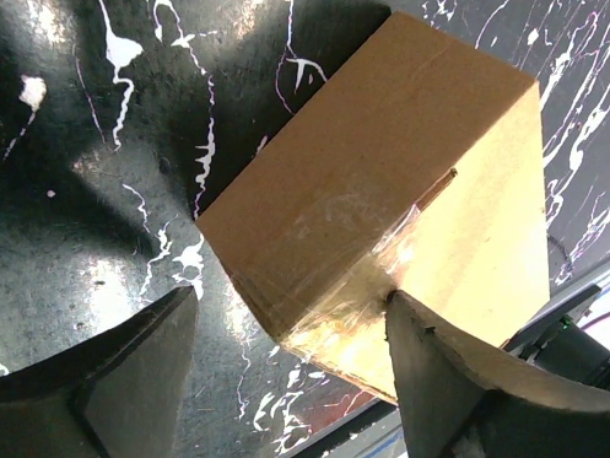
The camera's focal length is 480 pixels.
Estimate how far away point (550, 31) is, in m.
0.202
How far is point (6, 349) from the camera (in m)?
0.136
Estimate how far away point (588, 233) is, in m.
0.426
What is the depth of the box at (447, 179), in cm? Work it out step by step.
True size ≈ 9.1 cm
Edge pixels: (288, 348), (537, 84)
Size in pixels = sqrt((537 - 288)^2 + (348 - 84)^2) = 363 px
Depth = focal length * true size / size in pixels = 480 * 9.1 / 363 = 12.0 cm
